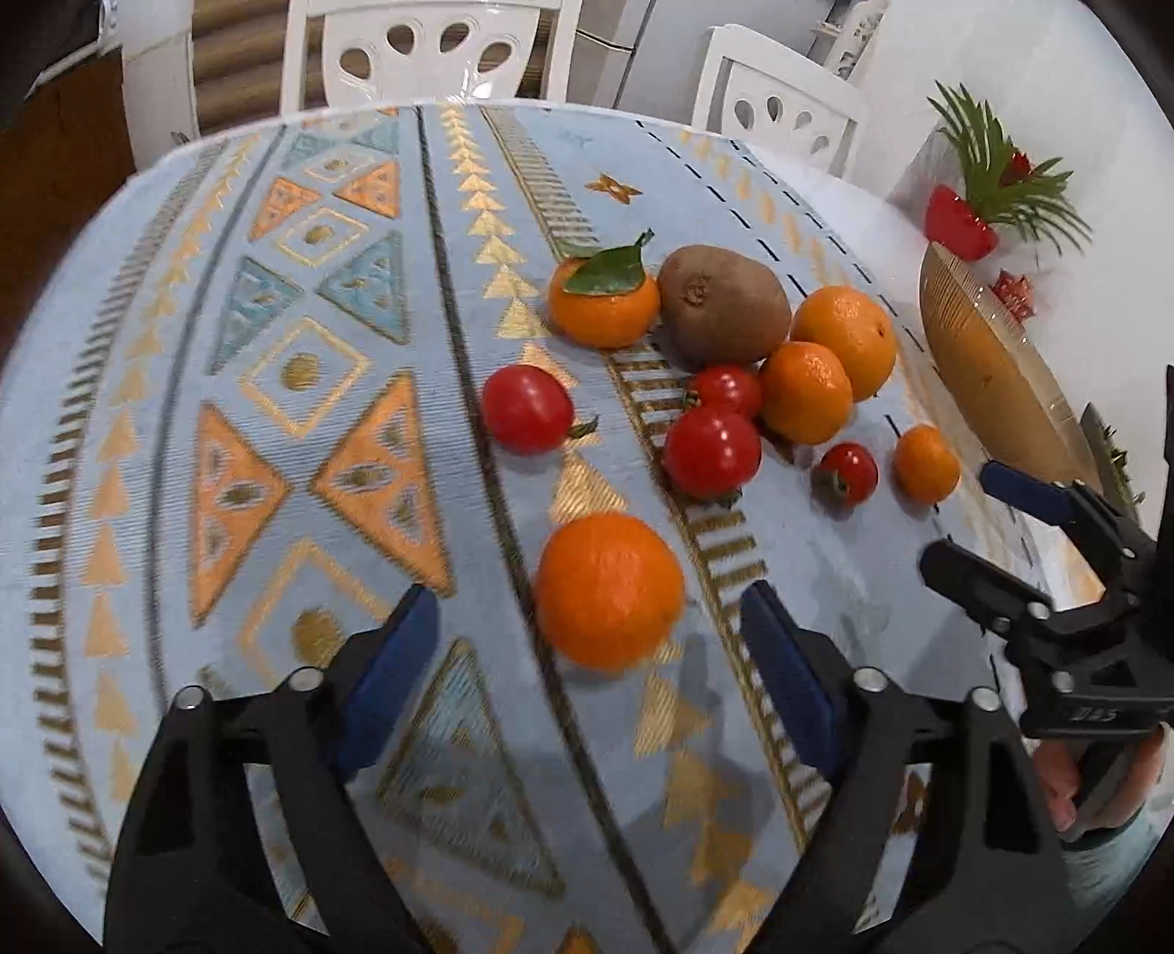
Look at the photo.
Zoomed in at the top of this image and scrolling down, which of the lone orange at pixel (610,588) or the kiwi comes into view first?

The kiwi.

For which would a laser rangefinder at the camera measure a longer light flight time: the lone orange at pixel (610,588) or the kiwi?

The kiwi.

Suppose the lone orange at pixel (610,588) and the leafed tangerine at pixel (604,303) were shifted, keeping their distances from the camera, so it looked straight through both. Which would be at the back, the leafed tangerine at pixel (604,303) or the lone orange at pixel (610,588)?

The leafed tangerine.

